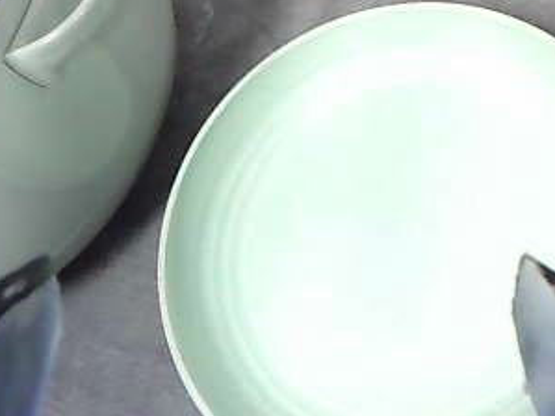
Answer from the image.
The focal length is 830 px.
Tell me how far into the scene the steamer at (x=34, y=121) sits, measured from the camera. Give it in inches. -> 13.0 in
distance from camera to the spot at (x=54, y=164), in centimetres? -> 34.7 cm
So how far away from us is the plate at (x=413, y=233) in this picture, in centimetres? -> 34.7 cm
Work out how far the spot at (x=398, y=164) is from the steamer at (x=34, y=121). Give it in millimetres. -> 151 mm
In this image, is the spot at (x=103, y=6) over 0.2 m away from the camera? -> yes
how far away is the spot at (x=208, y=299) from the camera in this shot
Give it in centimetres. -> 36.9 cm
